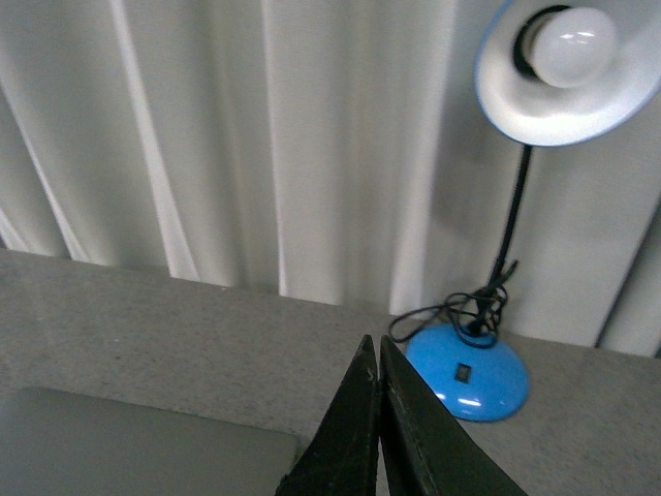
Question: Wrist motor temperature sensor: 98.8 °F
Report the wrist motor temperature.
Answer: 98.8 °F

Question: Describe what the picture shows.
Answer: A desk lamp with a blue base and a cord wrapped around its stem stands on a grey surface in front of pale curtains, with a flat grey object at the lower left and dark gripper fingers at the bottom.

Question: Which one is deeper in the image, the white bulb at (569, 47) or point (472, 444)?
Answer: The white bulb at (569, 47).

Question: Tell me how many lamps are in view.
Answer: One

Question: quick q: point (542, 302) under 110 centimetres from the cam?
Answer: Yes.

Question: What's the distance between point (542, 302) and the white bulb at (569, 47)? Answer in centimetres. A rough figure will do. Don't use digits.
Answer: Thirty-three centimetres.

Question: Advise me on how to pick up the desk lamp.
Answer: Grip the stem gently, avoiding the bulb.

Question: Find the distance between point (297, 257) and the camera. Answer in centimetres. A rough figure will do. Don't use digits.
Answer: Fifty-five centimetres.

